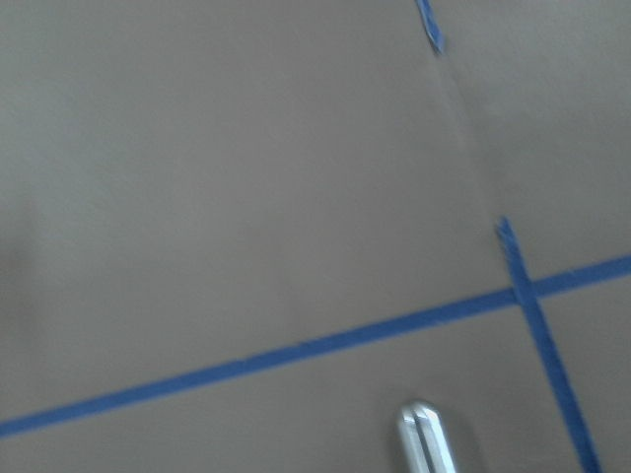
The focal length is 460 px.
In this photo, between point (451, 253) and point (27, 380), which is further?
point (27, 380)

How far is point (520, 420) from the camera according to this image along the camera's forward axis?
0.741 ft

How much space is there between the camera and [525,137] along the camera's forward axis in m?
0.247

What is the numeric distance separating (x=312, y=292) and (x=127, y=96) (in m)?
0.182

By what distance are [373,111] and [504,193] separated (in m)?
0.087

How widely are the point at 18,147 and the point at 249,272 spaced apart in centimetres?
19.4

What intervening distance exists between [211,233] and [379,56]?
0.476 ft

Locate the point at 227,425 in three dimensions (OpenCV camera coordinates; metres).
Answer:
(-0.050, 0.104, 0.256)

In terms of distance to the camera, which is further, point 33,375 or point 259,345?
point 33,375

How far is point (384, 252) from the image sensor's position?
0.253 m

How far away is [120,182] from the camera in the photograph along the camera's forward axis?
0.969ft

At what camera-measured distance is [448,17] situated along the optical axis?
26.7 cm

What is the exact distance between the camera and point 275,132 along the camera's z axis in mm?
278

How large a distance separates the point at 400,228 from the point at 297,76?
11.4cm

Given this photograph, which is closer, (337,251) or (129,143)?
(337,251)

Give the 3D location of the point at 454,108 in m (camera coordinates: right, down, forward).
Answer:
(0.078, -0.073, 0.258)

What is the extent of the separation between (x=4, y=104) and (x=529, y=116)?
349mm

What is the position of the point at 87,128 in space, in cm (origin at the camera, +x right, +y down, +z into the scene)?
(-15.4, -7.4, 30.8)

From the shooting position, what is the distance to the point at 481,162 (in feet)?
0.820

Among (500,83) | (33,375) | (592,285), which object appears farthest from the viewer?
(33,375)

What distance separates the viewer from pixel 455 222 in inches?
9.75

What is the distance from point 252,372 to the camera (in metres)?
0.257

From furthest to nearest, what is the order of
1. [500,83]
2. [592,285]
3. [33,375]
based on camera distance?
[33,375]
[500,83]
[592,285]
